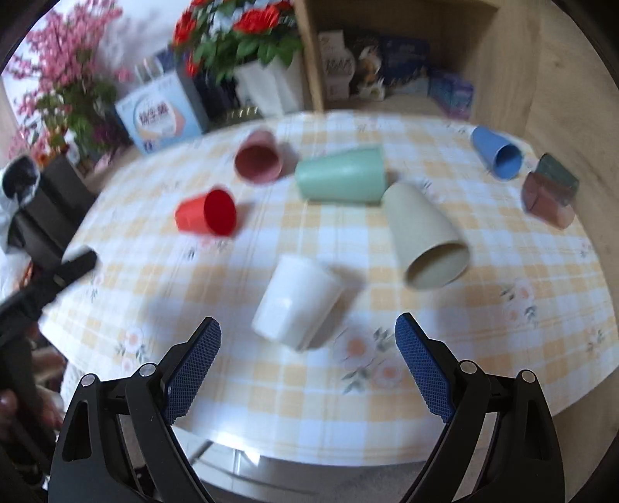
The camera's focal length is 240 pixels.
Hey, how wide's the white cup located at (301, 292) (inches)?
~2.1 in.
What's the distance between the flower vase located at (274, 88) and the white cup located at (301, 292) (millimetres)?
~461 mm.
